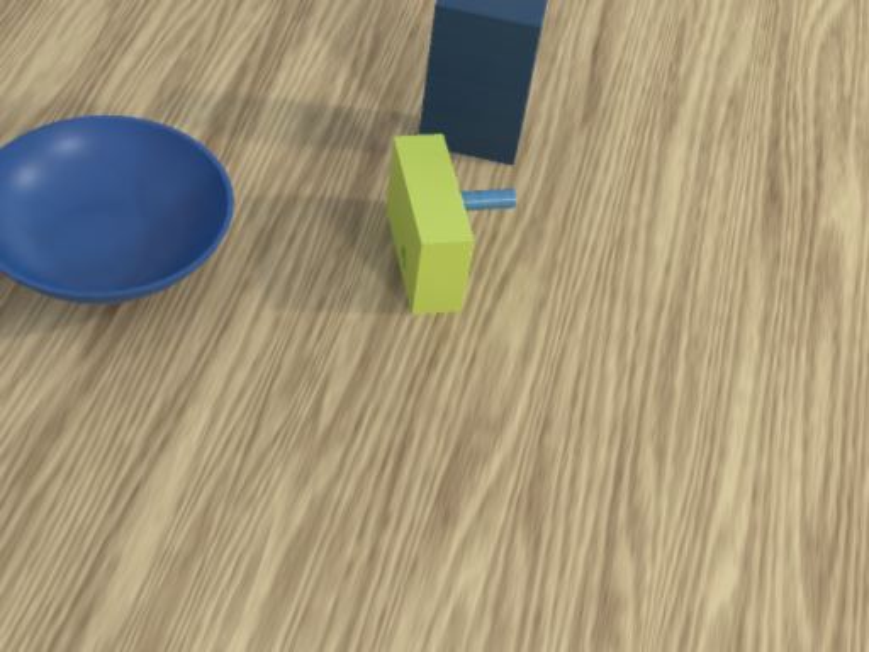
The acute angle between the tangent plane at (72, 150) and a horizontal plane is 51 degrees.
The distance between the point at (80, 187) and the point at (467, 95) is 22 centimeters.
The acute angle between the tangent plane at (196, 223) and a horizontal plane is 37 degrees.
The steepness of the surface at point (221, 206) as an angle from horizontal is 58 degrees.
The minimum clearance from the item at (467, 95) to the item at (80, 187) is 12 centimeters.
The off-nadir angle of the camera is 42 degrees.
